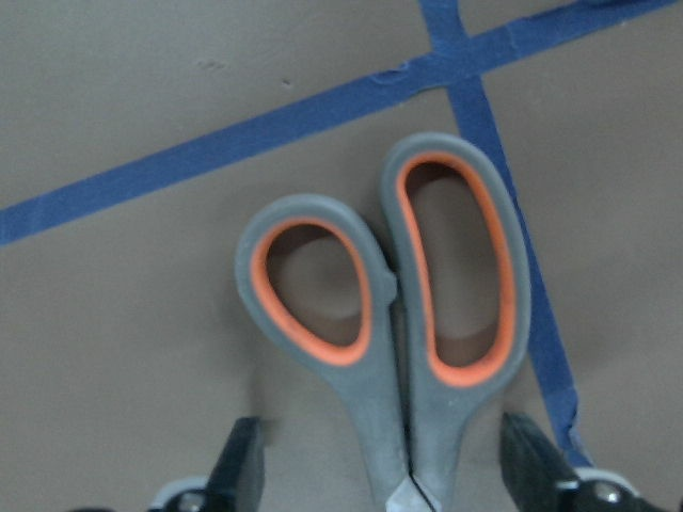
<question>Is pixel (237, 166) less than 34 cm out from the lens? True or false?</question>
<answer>true</answer>
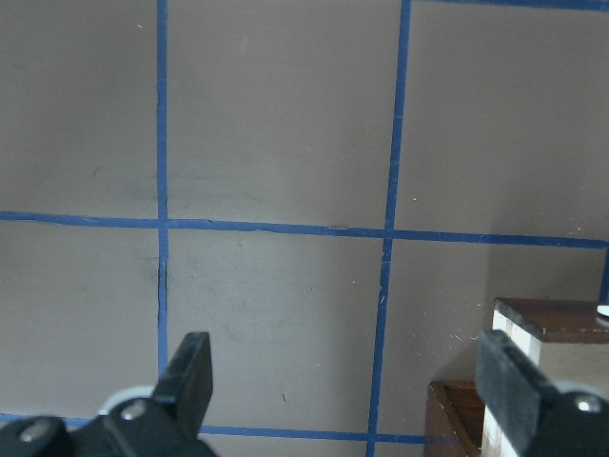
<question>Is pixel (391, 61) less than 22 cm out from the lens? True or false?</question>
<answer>false</answer>
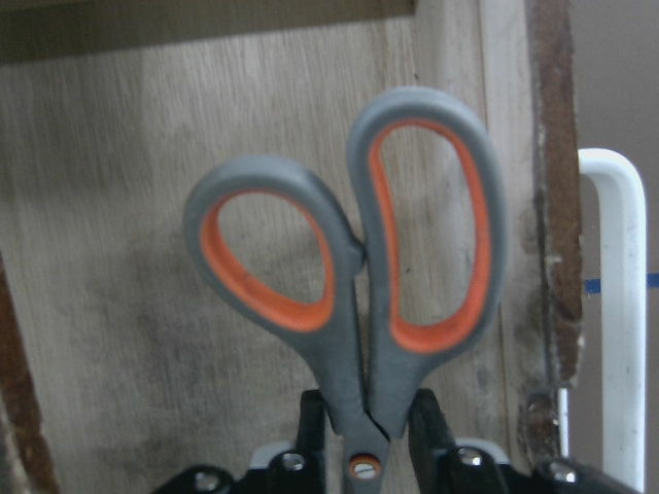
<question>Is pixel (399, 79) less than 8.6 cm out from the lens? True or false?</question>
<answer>false</answer>
